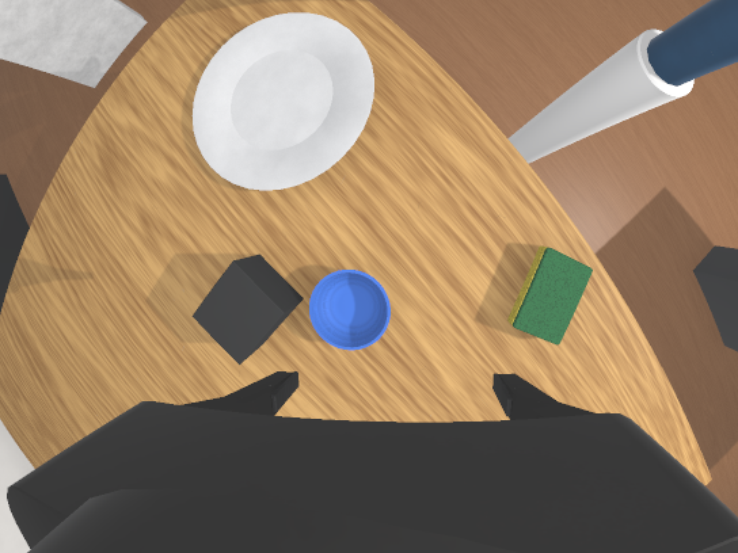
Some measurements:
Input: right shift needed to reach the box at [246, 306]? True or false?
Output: False
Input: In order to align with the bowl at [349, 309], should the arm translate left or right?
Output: Left
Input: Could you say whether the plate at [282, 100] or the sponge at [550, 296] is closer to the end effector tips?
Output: The sponge
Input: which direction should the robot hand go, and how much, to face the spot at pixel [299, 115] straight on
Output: Left: 0.113 meters and up: 0.188 meters
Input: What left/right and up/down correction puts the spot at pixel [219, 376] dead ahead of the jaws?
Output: Left: 0.228 meters and down: 0.095 meters
